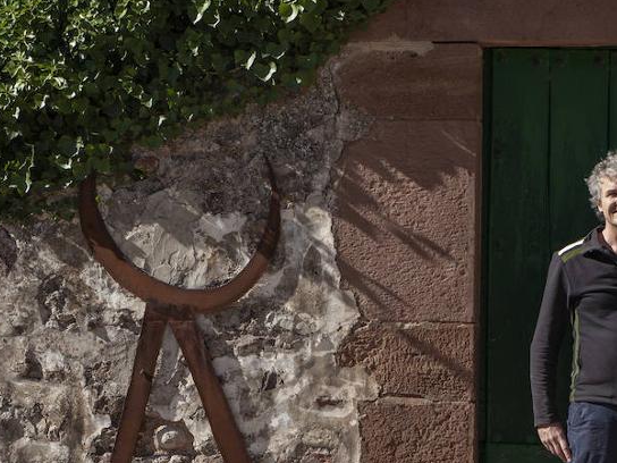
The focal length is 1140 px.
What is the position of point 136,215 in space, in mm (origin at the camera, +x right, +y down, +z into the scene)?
(-587, -55, 3957)

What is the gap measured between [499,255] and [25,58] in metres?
1.74

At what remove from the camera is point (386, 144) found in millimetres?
3854

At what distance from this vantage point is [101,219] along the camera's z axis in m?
3.97

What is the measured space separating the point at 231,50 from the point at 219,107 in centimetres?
20

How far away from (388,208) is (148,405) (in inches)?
41.6

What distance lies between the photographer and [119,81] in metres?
3.89

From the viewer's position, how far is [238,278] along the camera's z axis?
387cm

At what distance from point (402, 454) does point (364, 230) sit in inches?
29.9

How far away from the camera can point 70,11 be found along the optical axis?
3.99 m

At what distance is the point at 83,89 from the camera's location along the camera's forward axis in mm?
3890

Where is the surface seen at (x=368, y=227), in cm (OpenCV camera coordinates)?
(20, -1, 384)

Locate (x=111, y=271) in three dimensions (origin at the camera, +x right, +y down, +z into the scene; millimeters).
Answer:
(-670, 139, 3943)

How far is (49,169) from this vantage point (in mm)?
3945

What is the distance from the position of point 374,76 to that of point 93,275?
3.87 ft

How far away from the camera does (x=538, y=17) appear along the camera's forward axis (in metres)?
3.77

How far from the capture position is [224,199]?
392 centimetres

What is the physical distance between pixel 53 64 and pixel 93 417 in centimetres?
120
